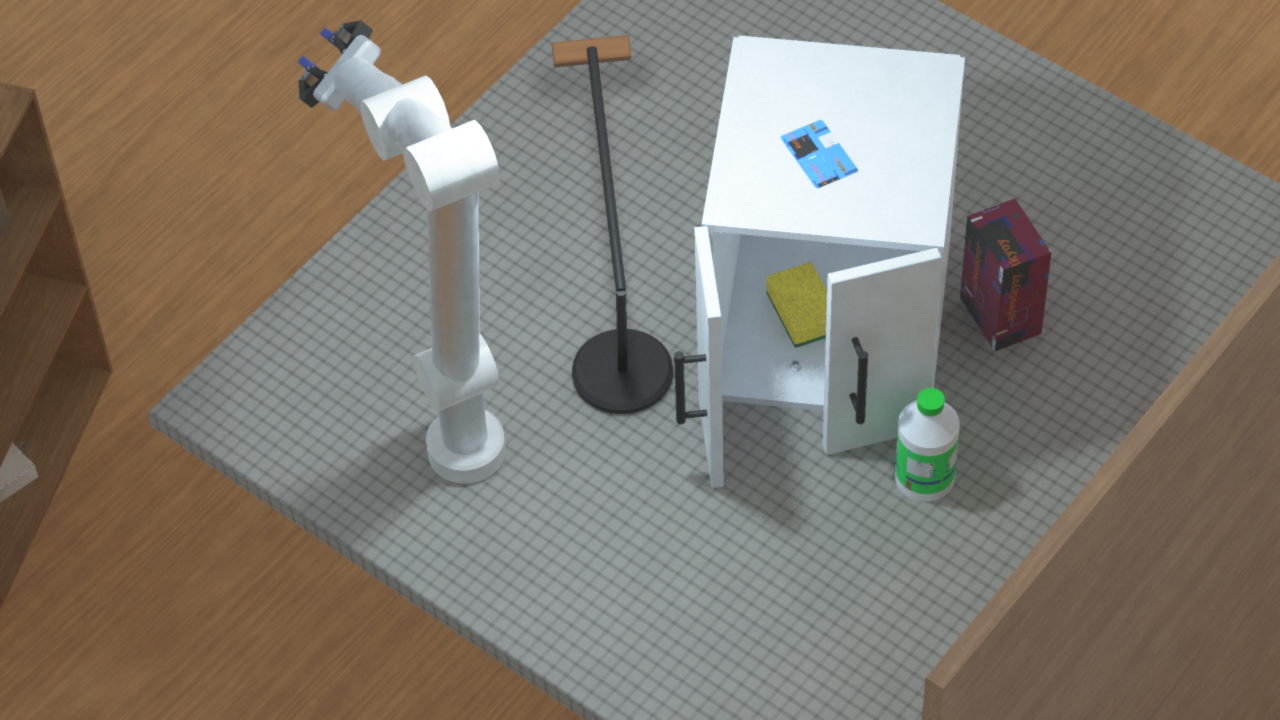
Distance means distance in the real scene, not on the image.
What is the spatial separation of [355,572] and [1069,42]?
4.908 feet

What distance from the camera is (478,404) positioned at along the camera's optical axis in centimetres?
356.2

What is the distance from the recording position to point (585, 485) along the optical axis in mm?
3635

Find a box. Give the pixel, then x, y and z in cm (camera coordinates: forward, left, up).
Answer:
[1005,274], at (361.1, -42.0, 9.8)

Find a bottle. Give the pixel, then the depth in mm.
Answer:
(927, 447), 3521 mm

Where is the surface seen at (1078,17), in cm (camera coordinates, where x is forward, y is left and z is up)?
(515.6, -71.9, 56.2)

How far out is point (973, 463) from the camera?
3637mm

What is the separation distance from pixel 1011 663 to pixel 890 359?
0.598 metres

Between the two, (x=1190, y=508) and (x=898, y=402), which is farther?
(x=898, y=402)

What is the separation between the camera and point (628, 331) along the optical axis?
374.2 centimetres

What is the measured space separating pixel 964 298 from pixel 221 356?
892 mm

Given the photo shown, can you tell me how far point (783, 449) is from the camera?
3.657 m

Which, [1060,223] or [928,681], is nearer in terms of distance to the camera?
[928,681]

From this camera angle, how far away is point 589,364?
3.715 m

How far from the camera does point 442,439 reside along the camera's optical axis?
3630 millimetres

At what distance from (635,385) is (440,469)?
0.253 meters

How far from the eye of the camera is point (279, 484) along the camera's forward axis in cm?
364.8

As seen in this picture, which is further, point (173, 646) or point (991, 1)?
point (991, 1)

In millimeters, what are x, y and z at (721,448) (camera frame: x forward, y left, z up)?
(3562, -92, -100)
